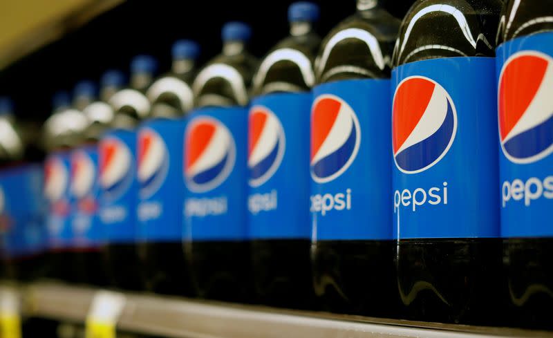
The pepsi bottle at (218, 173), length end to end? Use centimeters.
30 cm
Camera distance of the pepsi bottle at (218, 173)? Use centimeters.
121 cm
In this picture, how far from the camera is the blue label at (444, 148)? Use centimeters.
91 cm
